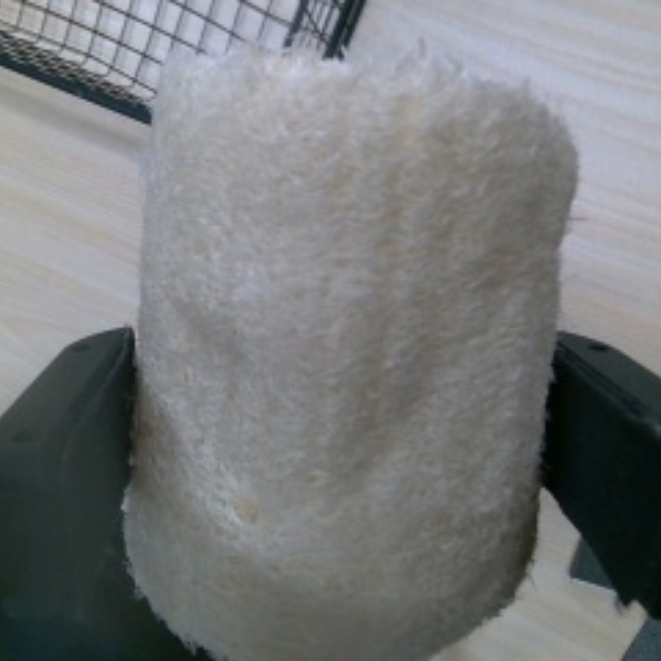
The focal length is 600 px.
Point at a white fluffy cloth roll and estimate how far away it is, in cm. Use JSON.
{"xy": [362, 185], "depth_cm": 6.2}
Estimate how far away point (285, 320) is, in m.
0.066
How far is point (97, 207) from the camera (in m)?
0.291
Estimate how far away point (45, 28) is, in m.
0.281
